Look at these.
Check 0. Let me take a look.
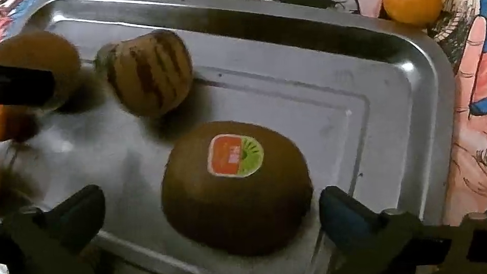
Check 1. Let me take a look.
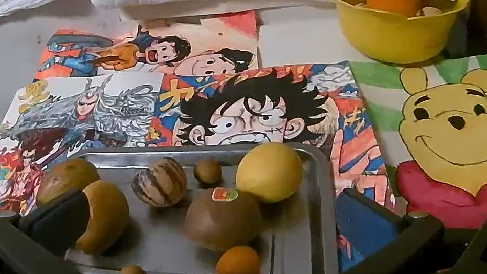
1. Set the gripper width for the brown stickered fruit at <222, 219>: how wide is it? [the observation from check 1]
2.6 inches
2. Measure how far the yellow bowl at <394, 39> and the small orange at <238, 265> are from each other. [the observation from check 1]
13.4 inches
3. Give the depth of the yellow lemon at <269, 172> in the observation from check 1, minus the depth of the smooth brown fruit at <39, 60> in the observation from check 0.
4.9 inches
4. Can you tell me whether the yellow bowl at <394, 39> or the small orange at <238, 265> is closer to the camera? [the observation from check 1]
the small orange
